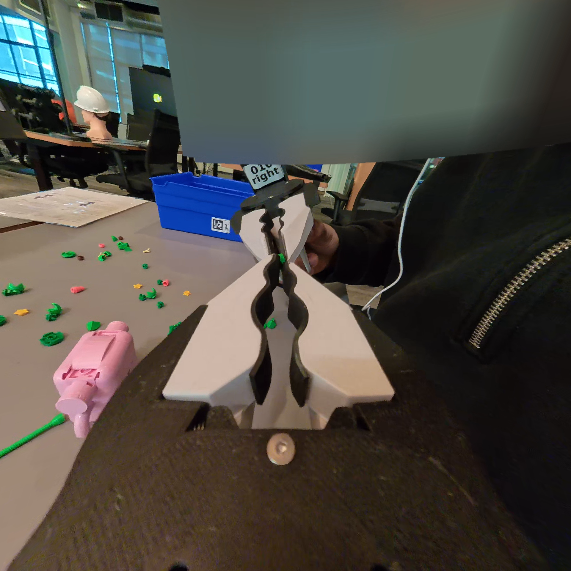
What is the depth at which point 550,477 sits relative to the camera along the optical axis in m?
0.10

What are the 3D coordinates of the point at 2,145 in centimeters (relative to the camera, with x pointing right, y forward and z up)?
(-448.9, 380.0, 221.5)

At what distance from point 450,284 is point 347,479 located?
0.568ft

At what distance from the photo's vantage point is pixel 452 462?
0.05m

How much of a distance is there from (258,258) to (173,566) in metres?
0.15

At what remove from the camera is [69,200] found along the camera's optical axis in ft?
1.91

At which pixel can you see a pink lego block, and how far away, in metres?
(95,361), 0.161 metres

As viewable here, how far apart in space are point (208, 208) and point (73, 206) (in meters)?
0.33

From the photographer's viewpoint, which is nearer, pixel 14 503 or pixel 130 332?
pixel 14 503

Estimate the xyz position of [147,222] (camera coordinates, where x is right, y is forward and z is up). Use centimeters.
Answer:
(-32.0, 55.4, 14.7)

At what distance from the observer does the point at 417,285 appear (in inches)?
8.31

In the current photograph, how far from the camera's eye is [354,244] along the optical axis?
1.120ft

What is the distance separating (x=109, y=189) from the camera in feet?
10.52

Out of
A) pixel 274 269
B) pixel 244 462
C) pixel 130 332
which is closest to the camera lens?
pixel 244 462

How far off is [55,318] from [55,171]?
2761mm

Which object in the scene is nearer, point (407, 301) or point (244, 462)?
point (244, 462)

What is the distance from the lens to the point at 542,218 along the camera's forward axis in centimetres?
14.6

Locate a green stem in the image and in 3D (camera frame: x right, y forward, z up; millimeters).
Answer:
(31, 435), at (-167, 157, -99)

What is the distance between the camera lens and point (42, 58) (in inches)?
183.59
